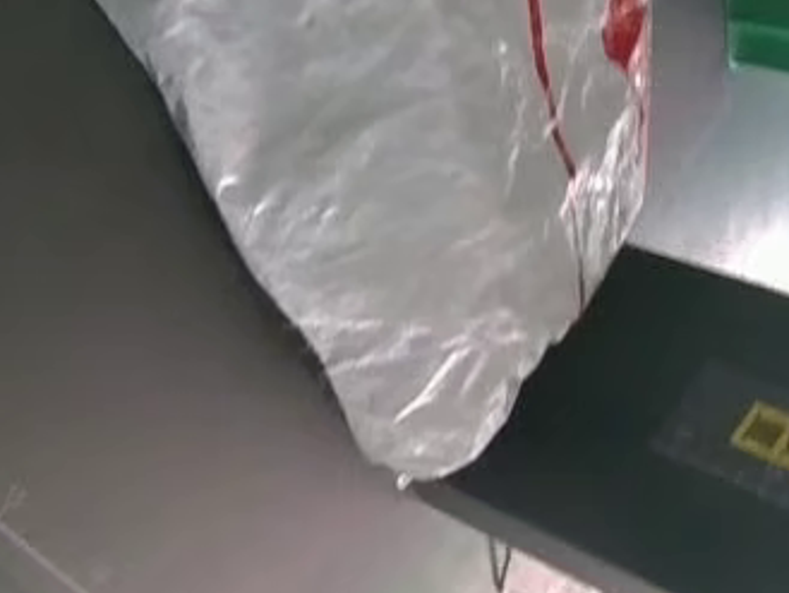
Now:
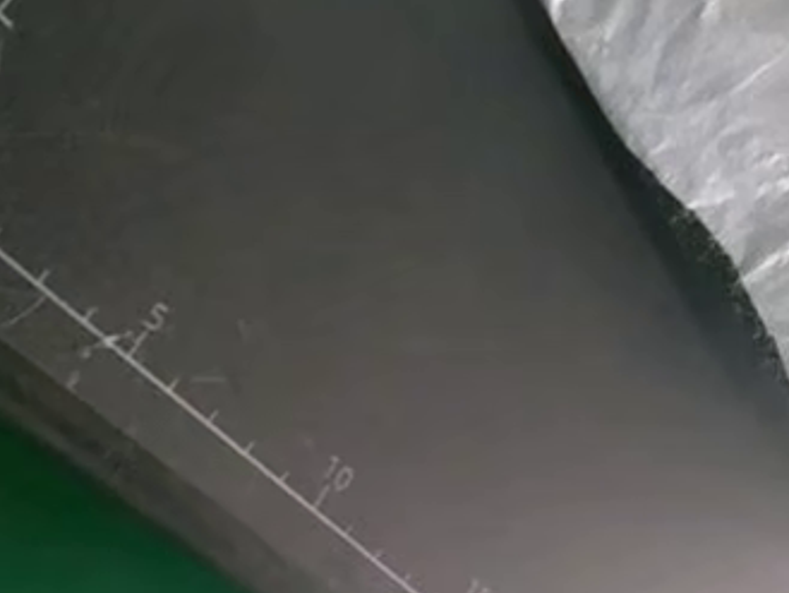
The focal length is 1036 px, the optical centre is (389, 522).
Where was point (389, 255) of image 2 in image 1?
out of view
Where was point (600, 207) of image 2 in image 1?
[164, 206]
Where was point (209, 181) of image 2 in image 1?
out of view
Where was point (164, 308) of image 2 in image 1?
out of view
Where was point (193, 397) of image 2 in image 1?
out of view
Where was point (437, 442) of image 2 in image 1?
out of view
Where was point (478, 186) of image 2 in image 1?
[56, 179]
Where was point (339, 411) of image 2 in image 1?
out of view
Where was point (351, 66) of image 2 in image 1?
out of view
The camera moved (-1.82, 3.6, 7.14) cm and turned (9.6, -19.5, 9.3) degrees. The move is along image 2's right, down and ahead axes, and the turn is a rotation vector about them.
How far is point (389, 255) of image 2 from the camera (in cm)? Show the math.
In image 1: out of view, so can't triangulate
Depth ≈ 20.2 cm
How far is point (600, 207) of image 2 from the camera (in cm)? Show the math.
In image 1: (164, 206)
Lens distortion: small
Without the rotation = (164, 206) rotated by (-9.6, 19.5, -9.3) degrees = (490, 403)
Disparity in y = 403 − 207 = 196 px
Pixels from centre = 403 − 522 = -119 px
Depth = (focal length × move down − pixels from centre × move ahead) / disparity = (1036 × 3.6 − (-119) × 7.14) / 196 = (3729.6 − (-849.66)) / 196 = 4579.26 / 196 = 23.4 cm
